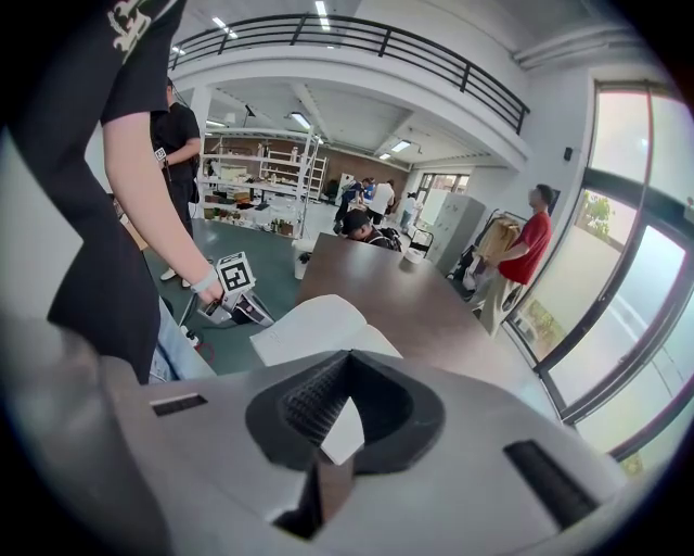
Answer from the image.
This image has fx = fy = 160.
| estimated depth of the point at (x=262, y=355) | 11.8 in |
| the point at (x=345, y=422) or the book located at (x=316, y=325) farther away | the book located at (x=316, y=325) |
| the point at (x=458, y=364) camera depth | 16.4 in |
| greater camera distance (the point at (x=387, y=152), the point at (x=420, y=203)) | the point at (x=420, y=203) |
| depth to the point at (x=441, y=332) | 20.5 in |
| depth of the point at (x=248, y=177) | 89.9 in |
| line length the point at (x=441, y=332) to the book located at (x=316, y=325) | 17.3 in |
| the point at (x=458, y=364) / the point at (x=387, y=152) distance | 256.0 in |
